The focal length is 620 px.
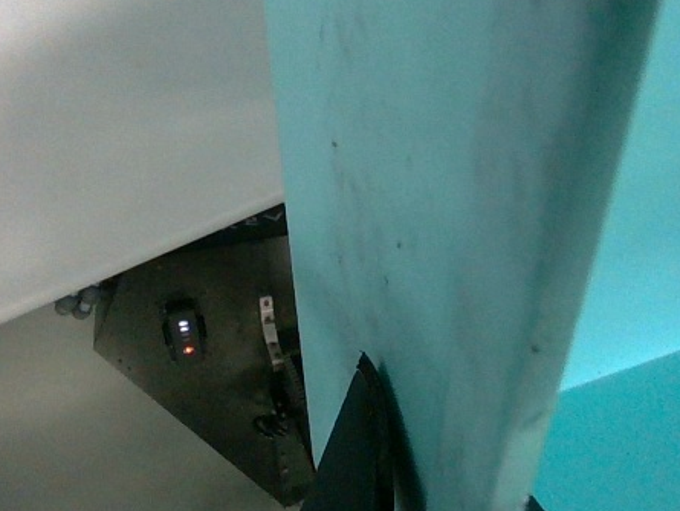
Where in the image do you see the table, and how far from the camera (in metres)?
(23, 78), 0.226 metres

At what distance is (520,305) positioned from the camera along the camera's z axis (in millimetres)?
51

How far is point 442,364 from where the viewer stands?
0.222 ft

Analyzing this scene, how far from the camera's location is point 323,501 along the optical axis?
0.07 meters

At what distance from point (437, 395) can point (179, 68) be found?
0.680 feet

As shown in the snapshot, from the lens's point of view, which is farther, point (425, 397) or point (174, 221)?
point (174, 221)

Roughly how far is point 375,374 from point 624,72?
6.2cm

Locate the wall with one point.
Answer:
[451,185]

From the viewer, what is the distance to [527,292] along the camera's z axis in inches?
1.95

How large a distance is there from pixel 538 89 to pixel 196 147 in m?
0.22

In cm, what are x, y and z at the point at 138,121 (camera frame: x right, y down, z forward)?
(-8.0, -5.3, 24.5)

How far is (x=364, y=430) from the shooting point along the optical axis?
8.0 centimetres

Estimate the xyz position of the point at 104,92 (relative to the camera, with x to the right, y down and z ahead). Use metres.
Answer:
(-0.090, -0.063, 0.237)

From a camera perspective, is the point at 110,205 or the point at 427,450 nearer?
the point at 427,450

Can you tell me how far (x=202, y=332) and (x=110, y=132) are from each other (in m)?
0.57

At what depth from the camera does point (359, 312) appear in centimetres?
9.7

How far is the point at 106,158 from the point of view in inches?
9.67

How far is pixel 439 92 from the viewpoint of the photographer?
2.37 inches

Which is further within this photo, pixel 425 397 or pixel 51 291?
pixel 51 291
